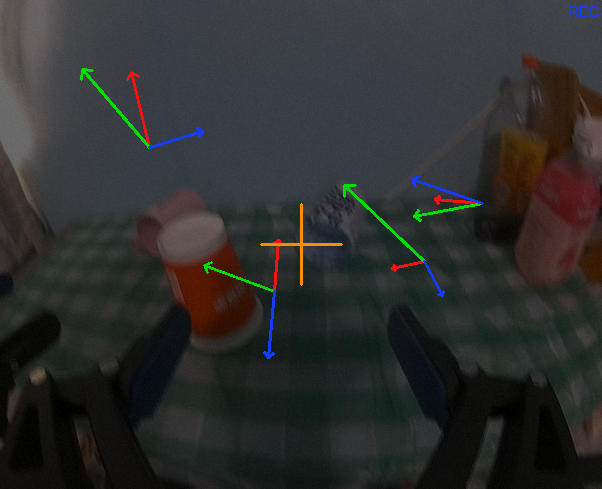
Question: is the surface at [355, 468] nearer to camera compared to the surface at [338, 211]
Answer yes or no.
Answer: yes

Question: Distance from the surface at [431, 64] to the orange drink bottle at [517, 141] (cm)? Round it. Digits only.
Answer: 17

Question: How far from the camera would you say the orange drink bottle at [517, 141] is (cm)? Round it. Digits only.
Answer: 29

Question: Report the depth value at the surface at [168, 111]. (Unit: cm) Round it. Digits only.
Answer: 38

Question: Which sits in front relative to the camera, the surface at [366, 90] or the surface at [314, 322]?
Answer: surface at [314, 322]

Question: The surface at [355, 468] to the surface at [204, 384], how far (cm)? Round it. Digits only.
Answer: 15

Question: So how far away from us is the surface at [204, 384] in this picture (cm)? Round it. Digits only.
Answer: 22

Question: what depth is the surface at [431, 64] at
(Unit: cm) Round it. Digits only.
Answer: 32

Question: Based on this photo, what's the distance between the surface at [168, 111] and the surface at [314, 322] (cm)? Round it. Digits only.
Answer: 39

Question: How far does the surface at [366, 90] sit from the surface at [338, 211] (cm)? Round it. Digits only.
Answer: 20

